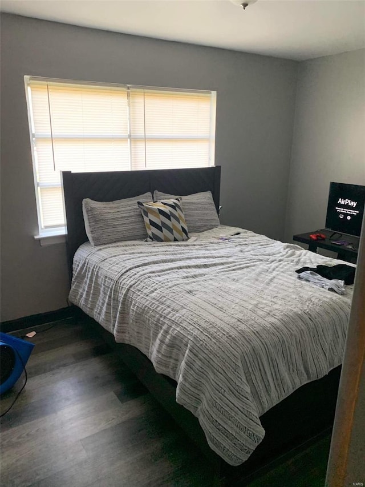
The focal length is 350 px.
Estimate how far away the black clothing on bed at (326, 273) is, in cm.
217.8
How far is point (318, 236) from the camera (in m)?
3.551
